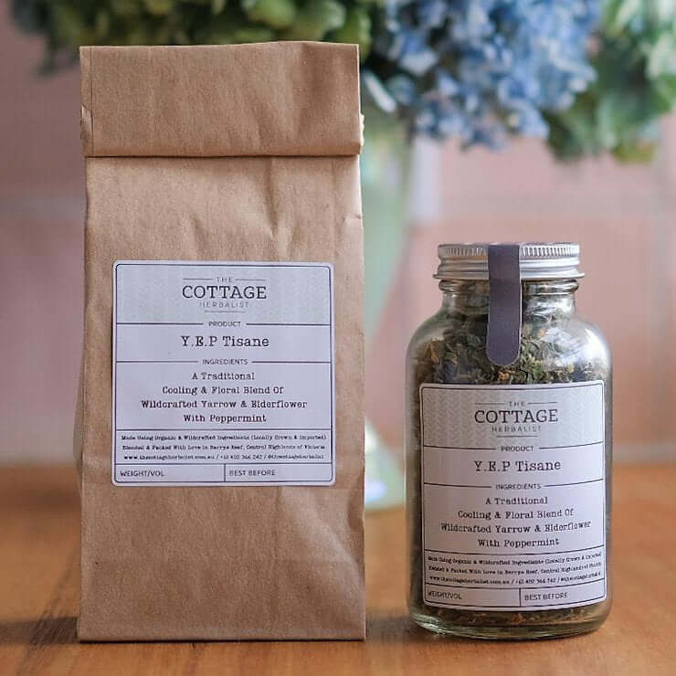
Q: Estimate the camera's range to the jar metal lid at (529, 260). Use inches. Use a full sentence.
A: The range from the camera to the jar metal lid at (529, 260) is 23.4 in.
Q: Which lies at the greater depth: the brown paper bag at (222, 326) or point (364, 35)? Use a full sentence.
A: Of the brown paper bag at (222, 326) and point (364, 35), the one with the larger depth is point (364, 35).
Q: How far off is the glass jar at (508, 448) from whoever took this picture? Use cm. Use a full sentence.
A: The glass jar at (508, 448) has a depth from the camera of 58.9 cm.
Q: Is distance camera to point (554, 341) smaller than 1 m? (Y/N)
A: Y
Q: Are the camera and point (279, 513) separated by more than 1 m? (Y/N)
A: N
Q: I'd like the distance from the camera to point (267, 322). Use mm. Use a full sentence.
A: Looking through the camera, point (267, 322) is about 604 mm away.
